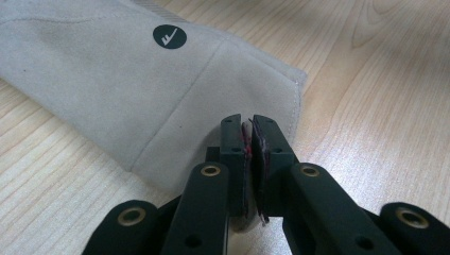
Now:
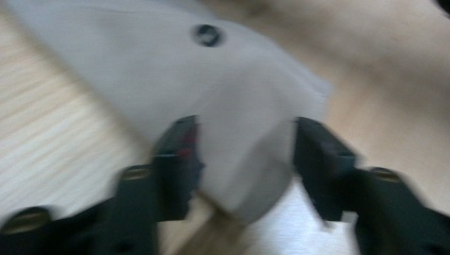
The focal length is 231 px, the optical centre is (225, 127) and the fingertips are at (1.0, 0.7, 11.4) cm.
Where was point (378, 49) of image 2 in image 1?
[360, 25]
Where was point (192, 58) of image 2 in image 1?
[157, 64]
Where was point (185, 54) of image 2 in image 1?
[148, 61]
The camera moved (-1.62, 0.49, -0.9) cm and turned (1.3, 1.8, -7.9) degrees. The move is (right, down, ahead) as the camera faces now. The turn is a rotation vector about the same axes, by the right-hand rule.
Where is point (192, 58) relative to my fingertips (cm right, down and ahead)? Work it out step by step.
Match in image 1: (157, 64)
Lens distortion: small
With the camera's turn undone = (157, 64) rotated by (-1.3, -1.8, 7.9) degrees = (159, 60)
Disparity in x = 159 - 192 = -33 px
Pixels from centre = 159 - 225 = -66 px
Depth = (focal length * move right - pixels from centre * move ahead) / disparity = (231 * (-1.62) - (-66) * (-0.9)) / (-33) = (-374.22 - 59.4) / (-33) = -433.62 / (-33) = 13.1 cm
Right of the camera = (x - centre x) * depth / focal length = (192 - 225) * 13.1 / 231 = -1.9 cm
Down from the camera = (y - centre y) * depth / focal length = (58 - 127) * 13.1 / 231 = -3.9 cm
Offset = (right, down, depth) - fingertips = (-1.9, -3.9, 13.1) - (1.0, 0.7, 11.4) = (-2.9, -4.6, 1.7) cm
Between the fingers? no
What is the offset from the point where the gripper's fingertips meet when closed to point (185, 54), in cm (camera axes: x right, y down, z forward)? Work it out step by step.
Match in image 1: (148, 61)
Lens distortion: small
With the camera's turn undone = (148, 61) rotated by (-1.3, -1.8, 7.9) degrees = (150, 56)
Disparity in x = 150 - 185 = -35 px
Pixels from centre = 150 - 225 = -75 px
Depth = (focal length * move right - pixels from centre * move ahead) / disparity = (231 * (-1.62) - (-75) * (-0.9)) / (-35) = (-374.22 - 67.5) / (-35) = -441.72 / (-35) = 12.6 cm
Right of the camera = (x - centre x) * depth / focal length = (185 - 225) * 12.6 / 231 = -2.2 cm
Down from the camera = (y - centre y) * depth / focal length = (54 - 127) * 12.6 / 231 = -4.0 cm
Offset = (right, down, depth) - fingertips = (-2.2, -4.0, 12.6) - (1.0, 0.7, 11.4) = (-3.2, -4.7, 1.2) cm
Between the fingers? no
